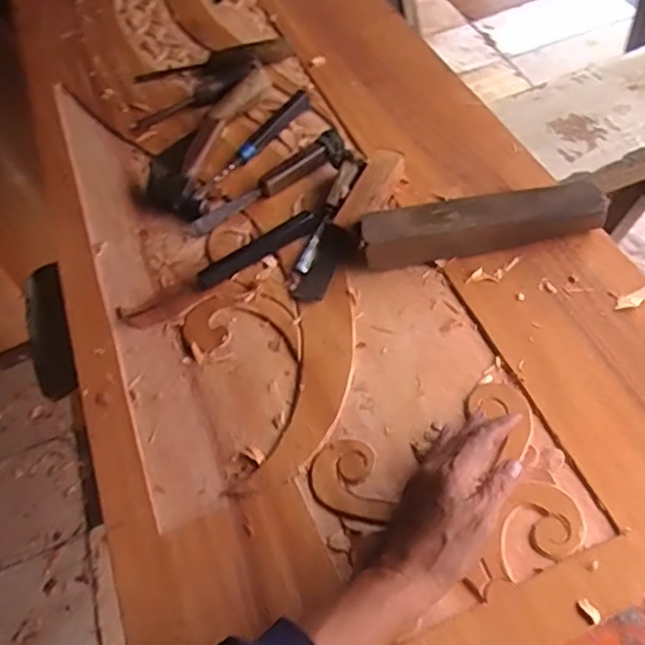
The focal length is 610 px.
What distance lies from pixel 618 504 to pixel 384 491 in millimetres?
199

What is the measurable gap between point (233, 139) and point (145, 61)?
0.284 m

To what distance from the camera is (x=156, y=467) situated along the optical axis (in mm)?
591

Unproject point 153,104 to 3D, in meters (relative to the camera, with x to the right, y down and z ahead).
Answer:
(-0.250, -0.325, 0.938)

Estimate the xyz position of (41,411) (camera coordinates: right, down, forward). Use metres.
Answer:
(-0.755, 0.242, 1.697)

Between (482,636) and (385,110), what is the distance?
653mm

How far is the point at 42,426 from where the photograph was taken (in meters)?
1.681

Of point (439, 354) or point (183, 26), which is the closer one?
point (439, 354)

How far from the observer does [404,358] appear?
2.041ft

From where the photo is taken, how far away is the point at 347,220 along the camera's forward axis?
2.314 ft

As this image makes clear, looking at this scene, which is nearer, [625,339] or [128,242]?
[625,339]

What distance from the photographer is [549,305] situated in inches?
24.64

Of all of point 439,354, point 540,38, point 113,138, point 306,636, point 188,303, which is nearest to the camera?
point 306,636

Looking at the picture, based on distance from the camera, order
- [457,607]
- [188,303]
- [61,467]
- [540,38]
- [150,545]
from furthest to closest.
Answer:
[540,38], [61,467], [188,303], [150,545], [457,607]

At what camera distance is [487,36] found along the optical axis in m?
2.400

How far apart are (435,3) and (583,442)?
2.421 m

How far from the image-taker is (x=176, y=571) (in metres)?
0.521

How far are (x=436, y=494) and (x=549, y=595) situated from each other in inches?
4.87

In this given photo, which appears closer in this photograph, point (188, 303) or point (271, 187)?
point (188, 303)

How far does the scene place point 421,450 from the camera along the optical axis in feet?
1.826

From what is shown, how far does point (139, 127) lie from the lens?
0.904 meters

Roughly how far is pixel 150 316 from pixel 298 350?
179 mm

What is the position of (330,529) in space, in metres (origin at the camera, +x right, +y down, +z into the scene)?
(0.008, 0.180, 0.527)
